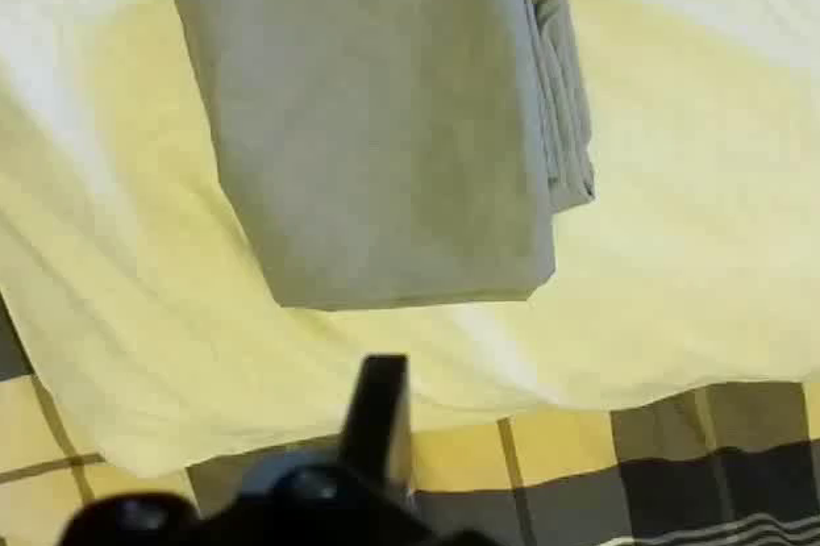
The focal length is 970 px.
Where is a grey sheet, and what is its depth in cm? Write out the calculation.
Pixel: (371, 7)
Endpoints: (213, 138), (578, 67)
Size in pixels = √((578 - 213)² + (138 - 67)²) = 372 px
Real size ≈ 20.0 cm
Distance = focal length × real size / size in pixels = 970 × 20.0 / 372 = 52.2 cm
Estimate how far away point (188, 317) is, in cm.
59.8
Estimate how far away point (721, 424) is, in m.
0.712
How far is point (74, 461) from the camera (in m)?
0.692
